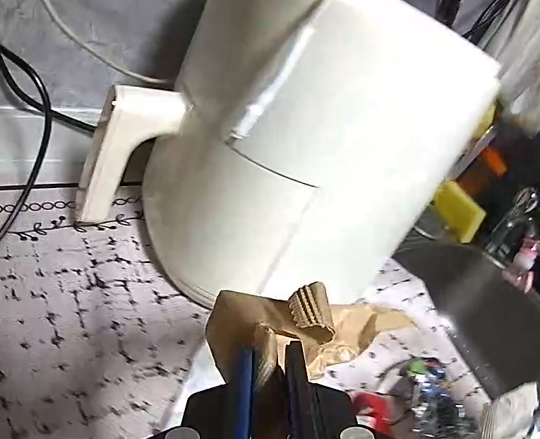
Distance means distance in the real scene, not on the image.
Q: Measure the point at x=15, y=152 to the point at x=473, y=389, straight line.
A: Approximately 50.7 centimeters
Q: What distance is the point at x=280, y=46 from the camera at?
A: Approximately 21.7 centimeters
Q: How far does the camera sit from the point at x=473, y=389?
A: Approximately 38.0 centimeters
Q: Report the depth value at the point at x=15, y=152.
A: Approximately 36.1 centimeters
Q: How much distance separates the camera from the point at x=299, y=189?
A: Approximately 26.1 centimeters
